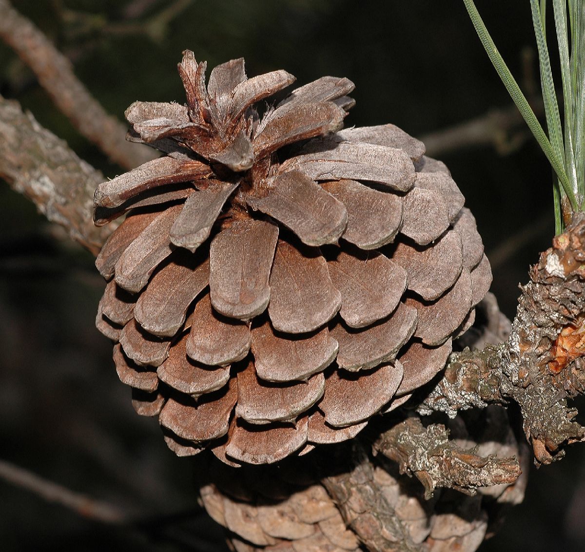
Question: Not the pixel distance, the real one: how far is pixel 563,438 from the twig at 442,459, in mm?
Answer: 22 mm

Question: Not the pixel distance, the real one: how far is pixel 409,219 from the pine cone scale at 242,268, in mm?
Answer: 28 mm

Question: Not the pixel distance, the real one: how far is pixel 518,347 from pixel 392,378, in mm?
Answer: 20 mm

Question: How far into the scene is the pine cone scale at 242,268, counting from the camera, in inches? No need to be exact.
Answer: 6 in

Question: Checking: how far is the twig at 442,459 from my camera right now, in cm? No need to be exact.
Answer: 16 cm

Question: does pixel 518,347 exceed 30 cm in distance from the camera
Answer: No

